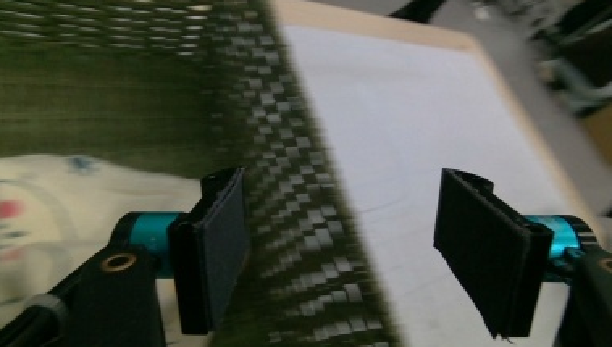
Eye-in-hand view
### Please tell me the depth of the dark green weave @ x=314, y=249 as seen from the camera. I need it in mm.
180 mm.

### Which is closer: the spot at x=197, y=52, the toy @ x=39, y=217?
The toy @ x=39, y=217.

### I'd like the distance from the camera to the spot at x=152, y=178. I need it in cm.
23.4 cm.

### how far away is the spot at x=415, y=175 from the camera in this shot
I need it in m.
0.384 m.

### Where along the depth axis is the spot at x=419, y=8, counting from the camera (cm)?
137.2 cm.

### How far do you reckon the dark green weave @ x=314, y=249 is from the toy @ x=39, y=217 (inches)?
5.9 in.

